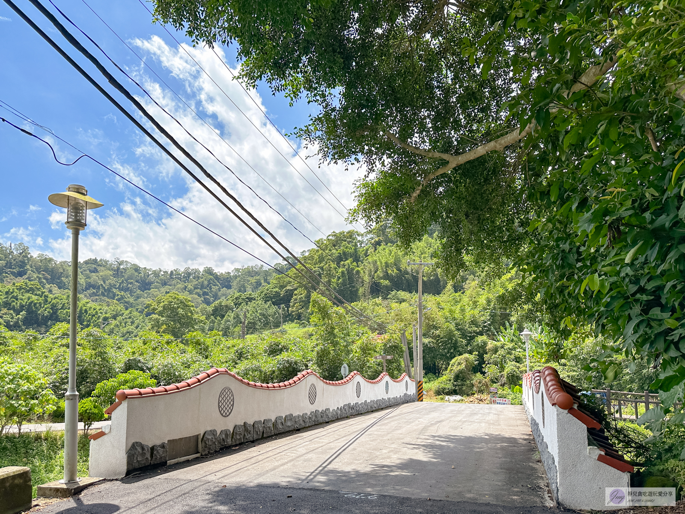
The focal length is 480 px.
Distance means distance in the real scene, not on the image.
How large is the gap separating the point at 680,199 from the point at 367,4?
19.9 ft

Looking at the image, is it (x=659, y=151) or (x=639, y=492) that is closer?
(x=659, y=151)

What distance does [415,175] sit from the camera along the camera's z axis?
33.2ft

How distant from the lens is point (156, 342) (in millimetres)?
29844

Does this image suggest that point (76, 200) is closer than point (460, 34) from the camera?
Yes

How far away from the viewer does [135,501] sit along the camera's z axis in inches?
225

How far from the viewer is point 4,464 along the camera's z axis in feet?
32.0

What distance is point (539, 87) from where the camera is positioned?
270 centimetres

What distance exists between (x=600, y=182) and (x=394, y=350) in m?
32.3

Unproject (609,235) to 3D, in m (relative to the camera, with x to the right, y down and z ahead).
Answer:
(1.70, -0.13, 3.04)

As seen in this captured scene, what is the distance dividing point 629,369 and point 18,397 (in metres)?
12.1

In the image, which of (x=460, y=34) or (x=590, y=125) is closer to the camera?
(x=590, y=125)

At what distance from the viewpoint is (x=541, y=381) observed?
8.27m

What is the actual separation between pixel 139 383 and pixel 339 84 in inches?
382

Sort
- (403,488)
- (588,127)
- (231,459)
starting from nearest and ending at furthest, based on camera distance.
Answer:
(588,127), (403,488), (231,459)

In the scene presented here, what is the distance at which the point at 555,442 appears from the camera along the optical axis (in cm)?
580

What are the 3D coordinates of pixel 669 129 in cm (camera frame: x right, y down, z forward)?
(211, -82, 308)

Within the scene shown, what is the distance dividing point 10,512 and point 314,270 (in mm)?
67008

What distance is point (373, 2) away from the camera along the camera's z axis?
8047 millimetres

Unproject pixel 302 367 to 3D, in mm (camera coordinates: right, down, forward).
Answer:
(-1733, 4739, 20469)

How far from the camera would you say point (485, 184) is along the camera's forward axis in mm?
9961

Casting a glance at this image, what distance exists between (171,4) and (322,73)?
2.83 m

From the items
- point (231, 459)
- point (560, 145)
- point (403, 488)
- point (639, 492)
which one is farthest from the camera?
point (231, 459)
